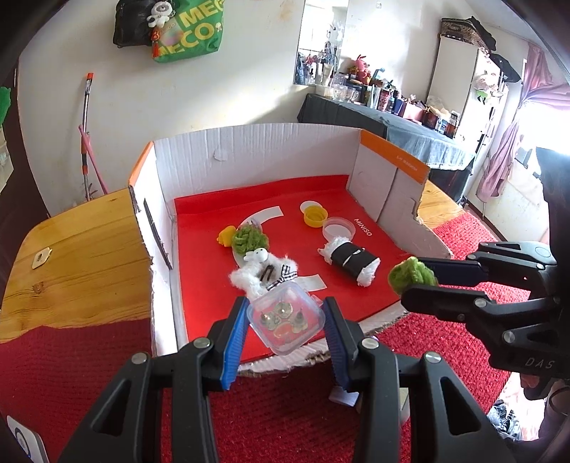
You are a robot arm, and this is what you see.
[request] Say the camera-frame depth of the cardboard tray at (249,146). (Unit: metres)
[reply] Approximately 0.243 m.
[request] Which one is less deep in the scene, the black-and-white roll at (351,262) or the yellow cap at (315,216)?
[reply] The black-and-white roll.
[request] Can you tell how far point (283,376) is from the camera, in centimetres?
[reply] Approximately 14.9 cm.
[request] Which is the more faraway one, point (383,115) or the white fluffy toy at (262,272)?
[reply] Point (383,115).
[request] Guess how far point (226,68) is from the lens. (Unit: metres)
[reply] Approximately 0.834 m.
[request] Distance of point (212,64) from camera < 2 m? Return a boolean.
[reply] True
